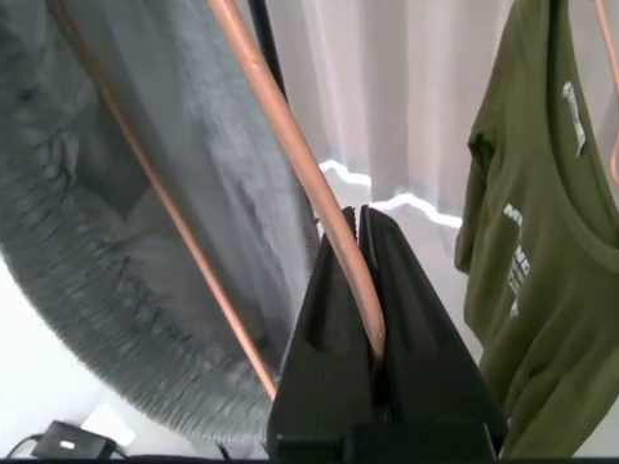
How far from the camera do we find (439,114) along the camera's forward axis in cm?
125.4

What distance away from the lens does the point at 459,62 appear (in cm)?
109.5

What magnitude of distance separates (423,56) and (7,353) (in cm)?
165.5

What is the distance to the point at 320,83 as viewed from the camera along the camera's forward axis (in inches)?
58.36

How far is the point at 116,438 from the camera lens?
117.7 cm

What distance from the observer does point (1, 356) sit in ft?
4.714

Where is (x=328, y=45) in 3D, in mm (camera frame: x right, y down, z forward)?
(60, -594, 1329)

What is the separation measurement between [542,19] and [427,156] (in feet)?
3.522

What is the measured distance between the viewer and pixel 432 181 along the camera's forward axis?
4.786ft

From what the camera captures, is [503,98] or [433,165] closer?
[503,98]

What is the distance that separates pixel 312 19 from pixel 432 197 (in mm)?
728

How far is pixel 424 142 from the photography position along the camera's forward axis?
4.488ft

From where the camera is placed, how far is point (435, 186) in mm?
1462

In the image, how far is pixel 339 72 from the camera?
1364 millimetres

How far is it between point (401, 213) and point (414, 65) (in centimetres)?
55.2

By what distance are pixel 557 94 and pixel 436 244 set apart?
3.683ft

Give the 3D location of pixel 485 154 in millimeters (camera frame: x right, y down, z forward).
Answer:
(240, -106, 559)

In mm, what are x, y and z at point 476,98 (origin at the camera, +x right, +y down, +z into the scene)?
(459, -366, 1127)

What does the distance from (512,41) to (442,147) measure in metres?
0.923
